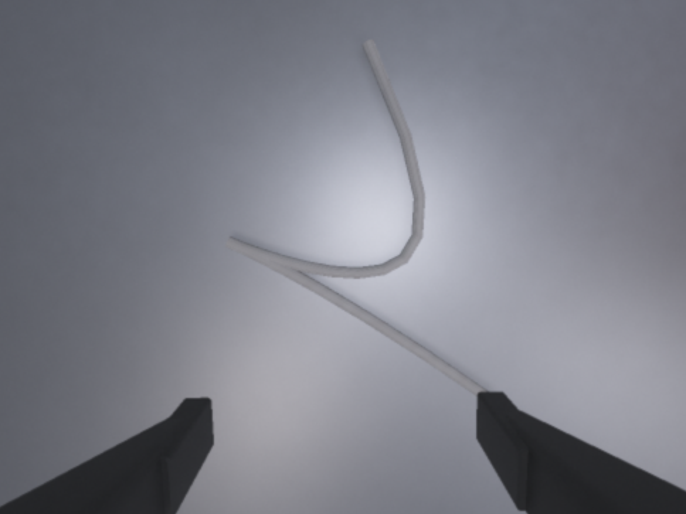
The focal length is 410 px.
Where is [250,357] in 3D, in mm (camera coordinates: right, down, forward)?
(-53, 58, 235)

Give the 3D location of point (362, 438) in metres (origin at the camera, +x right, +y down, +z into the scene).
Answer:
(0.011, 0.108, 0.241)

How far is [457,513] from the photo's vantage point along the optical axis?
24.7 cm

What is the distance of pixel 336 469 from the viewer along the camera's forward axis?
0.800ft

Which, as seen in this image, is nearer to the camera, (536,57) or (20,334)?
(536,57)

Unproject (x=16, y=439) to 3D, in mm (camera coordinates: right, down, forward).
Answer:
(-193, 108, 243)

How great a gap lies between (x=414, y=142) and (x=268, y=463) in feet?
0.673

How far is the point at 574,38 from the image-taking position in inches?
8.25

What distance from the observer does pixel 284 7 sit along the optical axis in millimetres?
209

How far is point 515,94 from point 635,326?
149 mm

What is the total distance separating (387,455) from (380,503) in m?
0.032

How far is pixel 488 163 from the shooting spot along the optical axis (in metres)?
0.219

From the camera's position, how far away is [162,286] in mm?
229

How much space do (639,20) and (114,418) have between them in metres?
0.363

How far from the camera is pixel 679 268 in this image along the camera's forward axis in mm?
226

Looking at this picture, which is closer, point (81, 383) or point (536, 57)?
point (536, 57)

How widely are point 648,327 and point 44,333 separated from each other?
346mm

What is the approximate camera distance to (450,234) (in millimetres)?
224

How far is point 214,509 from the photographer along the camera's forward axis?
0.814ft

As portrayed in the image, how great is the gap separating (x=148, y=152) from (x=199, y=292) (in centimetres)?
8.0
